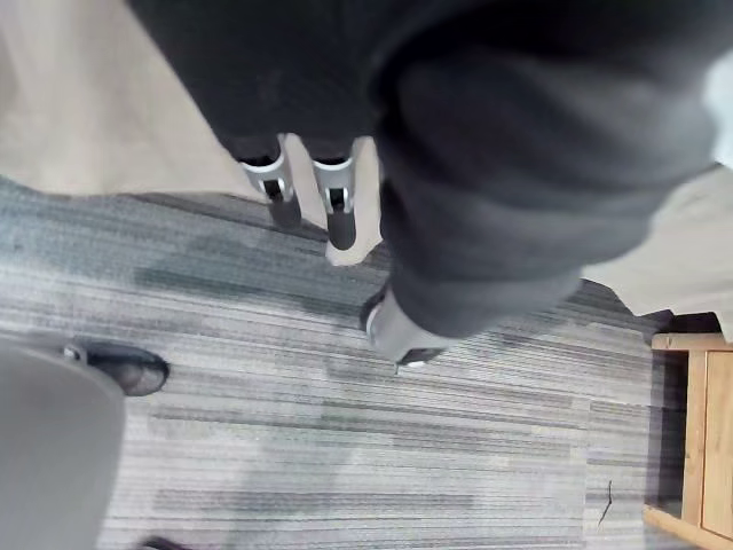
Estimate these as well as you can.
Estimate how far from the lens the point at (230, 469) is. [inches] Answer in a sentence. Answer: From the lens, the point at (230, 469) is about 20.3 inches away.
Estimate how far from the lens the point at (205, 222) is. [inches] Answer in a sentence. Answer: From the lens, the point at (205, 222) is about 20.8 inches away.
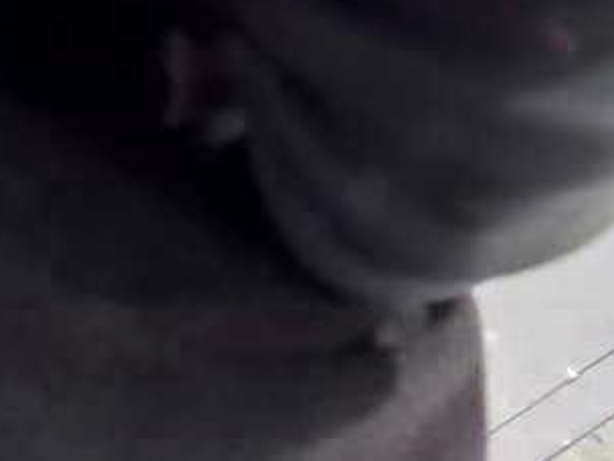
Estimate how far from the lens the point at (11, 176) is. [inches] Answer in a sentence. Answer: From the lens, the point at (11, 176) is about 2.3 inches away.
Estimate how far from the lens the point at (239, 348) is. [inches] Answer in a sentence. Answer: From the lens, the point at (239, 348) is about 2.6 inches away.
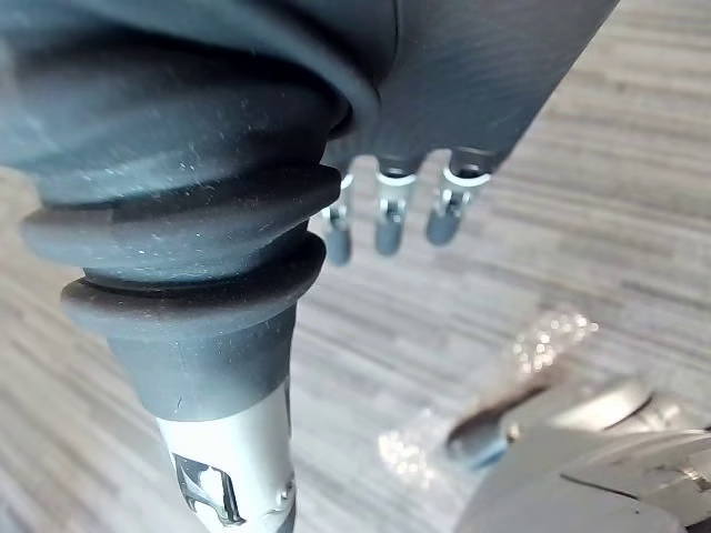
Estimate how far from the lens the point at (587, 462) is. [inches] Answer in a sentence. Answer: From the lens, the point at (587, 462) is about 7.6 inches away.
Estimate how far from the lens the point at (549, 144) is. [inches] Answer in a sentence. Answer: From the lens, the point at (549, 144) is about 22.7 inches away.
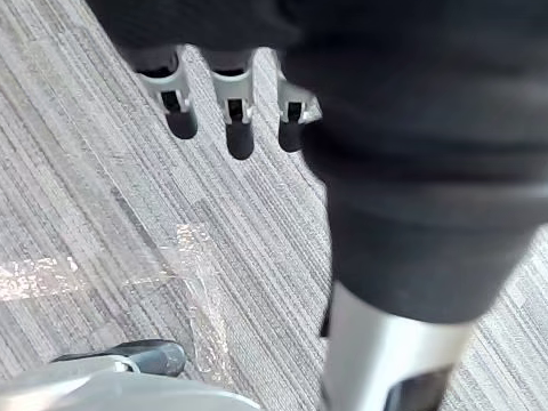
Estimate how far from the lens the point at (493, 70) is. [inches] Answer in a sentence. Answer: From the lens, the point at (493, 70) is about 1.9 inches away.
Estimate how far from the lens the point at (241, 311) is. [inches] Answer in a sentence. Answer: From the lens, the point at (241, 311) is about 23.8 inches away.
